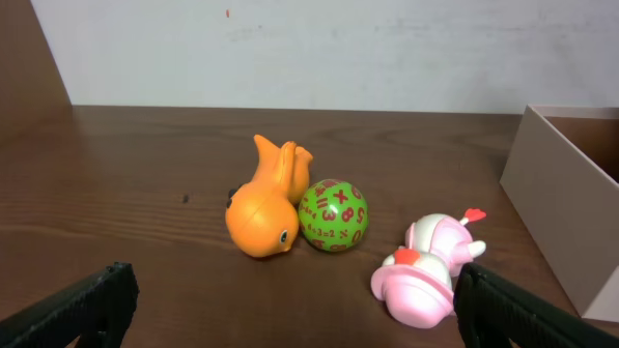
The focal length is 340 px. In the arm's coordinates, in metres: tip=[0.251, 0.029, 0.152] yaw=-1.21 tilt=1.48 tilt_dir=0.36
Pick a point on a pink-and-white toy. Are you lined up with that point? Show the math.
Pink-and-white toy: pixel (410, 282)
Where the gripper would land, going straight down: below the image
Offset right in the image ≈ 0.086 m
Offset up in the image ≈ 0.099 m
Image right, in the arm's axes = (cos(yaw), sin(yaw)) = (cos(-1.21), sin(-1.21)) = (0.353, -0.936)
Image up, in the arm's axes = (-sin(yaw), cos(yaw)) = (0.936, 0.353)
Move = offset right × image right + offset up × image up = 0.086 × (0.353, -0.936) + 0.099 × (0.936, 0.353) = (0.123, -0.046) m
Goal = tip + move = (0.251, 0.029) + (0.123, -0.046) = (0.374, -0.017) m
Distance to move = √(0.123² + (-0.046)²) = 0.131 m
Lined up (within 0.02 m)? 0.131 ≥ 0.02, so no
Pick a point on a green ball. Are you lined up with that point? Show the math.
Green ball: pixel (332, 206)
Where the gripper would land, going straight down: below the image
Offset right in the image ≈ 0.036 m
Offset up in the image ≈ 0.168 m
Image right, in the arm's axes = (cos(yaw), sin(yaw)) = (cos(-1.21), sin(-1.21)) = (0.353, -0.936)
Image up, in the arm's axes = (-sin(yaw), cos(yaw)) = (0.936, 0.353)
Move = offset right × image right + offset up × image up = 0.036 × (0.353, -0.936) + 0.168 × (0.936, 0.353) = (0.170, 0.026) m
Goal = tip + move = (0.251, 0.029) + (0.170, 0.026) = (0.421, 0.055) m
Distance to move = √(0.170² + 0.026²) = 0.172 m
Lined up (within 0.02 m)? 0.172 ≥ 0.02, so no
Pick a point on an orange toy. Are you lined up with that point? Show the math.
Orange toy: pixel (260, 214)
Where the gripper would land, going straight down: below the image
Offset right in the image ≈ -0.027 m
Offset up in the image ≈ 0.164 m
Image right, in the arm's axes = (cos(yaw), sin(yaw)) = (cos(-1.21), sin(-1.21)) = (0.353, -0.936)
Image up, in the arm's axes = (-sin(yaw), cos(yaw)) = (0.936, 0.353)
Move = offset right × image right + offset up × image up = -0.027 × (0.353, -0.936) + 0.164 × (0.936, 0.353) = (0.144, 0.083) m
Goal = tip + move = (0.251, 0.029) + (0.144, 0.083) = (0.395, 0.112) m
Distance to move = √(0.144² + 0.083²) = 0.166 m
Lined up (within 0.02 m)? 0.166 ≥ 0.02, so no
